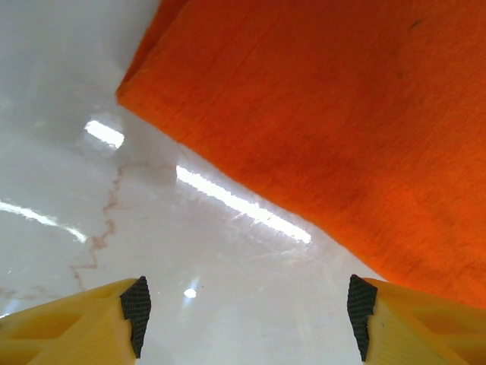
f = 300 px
[request] fingertips to the orange cloth @ (334, 113) under 150 millimeters?
[reply] yes
